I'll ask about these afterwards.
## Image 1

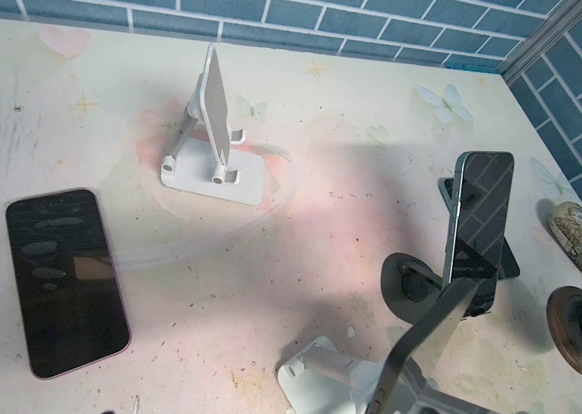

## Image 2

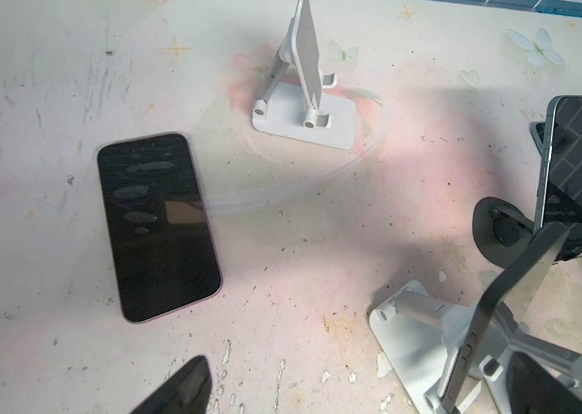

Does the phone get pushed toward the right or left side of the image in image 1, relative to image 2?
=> left
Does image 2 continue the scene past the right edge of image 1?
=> no
